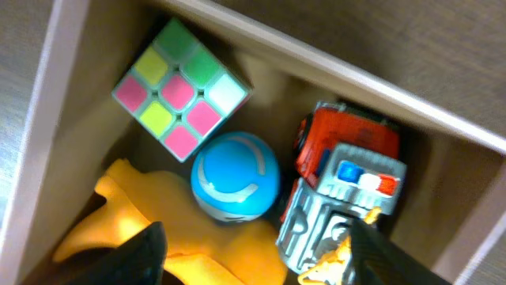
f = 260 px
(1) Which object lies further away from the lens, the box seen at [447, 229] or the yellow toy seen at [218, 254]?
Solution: the yellow toy
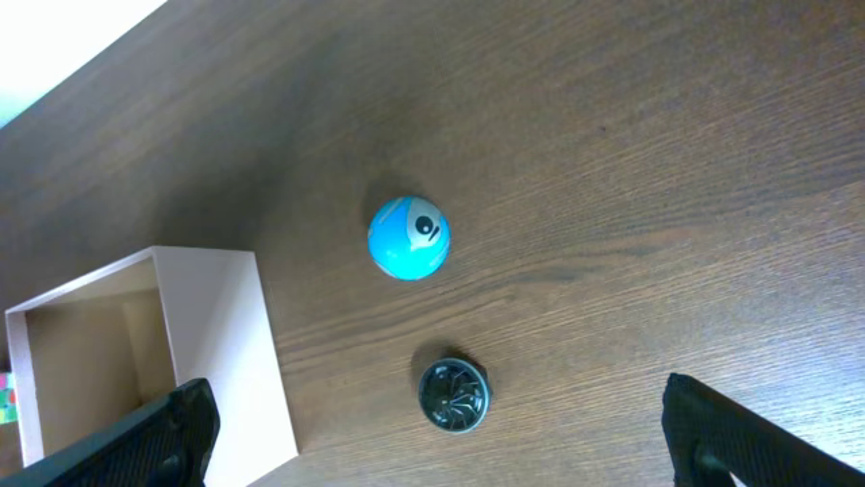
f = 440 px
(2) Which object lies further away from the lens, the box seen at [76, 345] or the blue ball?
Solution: the box
